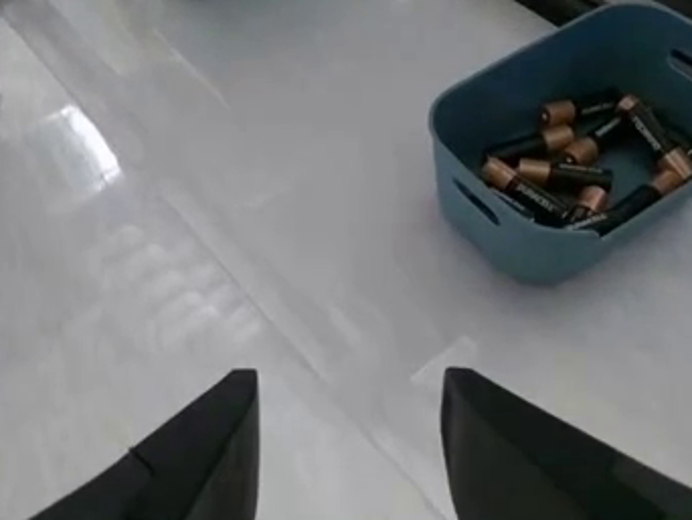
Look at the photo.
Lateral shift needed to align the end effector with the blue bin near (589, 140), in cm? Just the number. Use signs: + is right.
15.0

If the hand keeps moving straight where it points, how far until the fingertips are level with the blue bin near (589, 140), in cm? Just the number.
26.3

